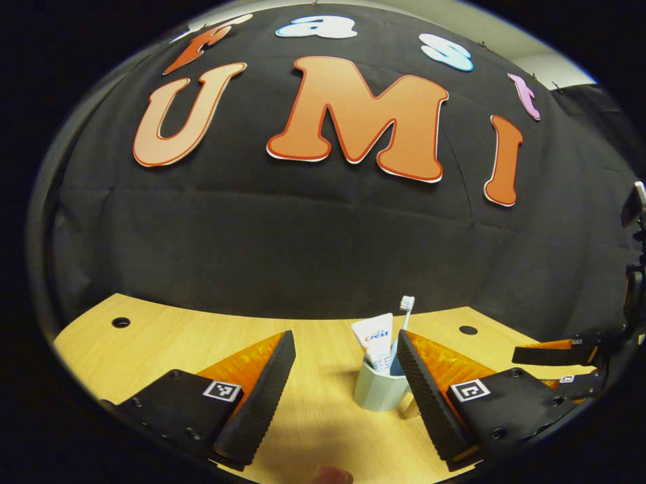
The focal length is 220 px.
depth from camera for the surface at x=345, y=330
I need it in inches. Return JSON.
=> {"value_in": 17.6}
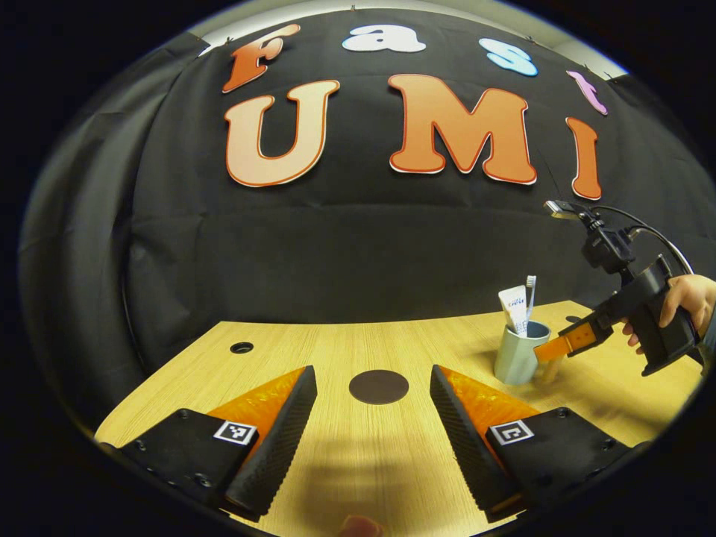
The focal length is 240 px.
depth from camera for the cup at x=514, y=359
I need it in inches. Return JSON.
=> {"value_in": 11.2}
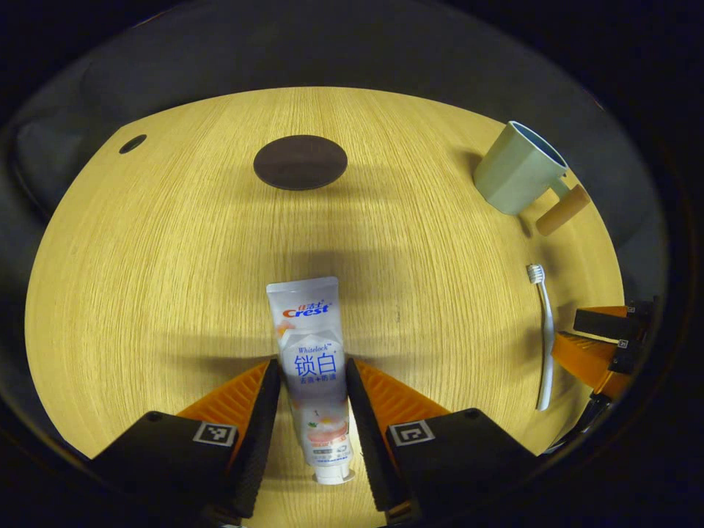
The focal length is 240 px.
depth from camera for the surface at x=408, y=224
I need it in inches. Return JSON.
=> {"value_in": 7.4}
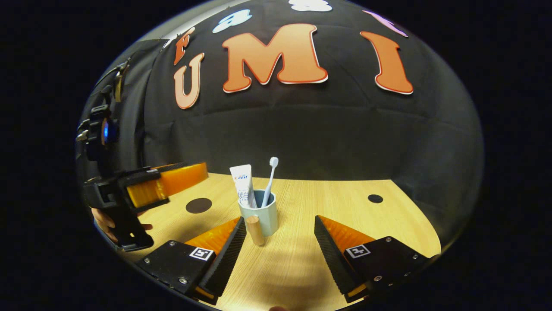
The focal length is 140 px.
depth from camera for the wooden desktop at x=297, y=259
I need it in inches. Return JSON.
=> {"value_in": 7.8}
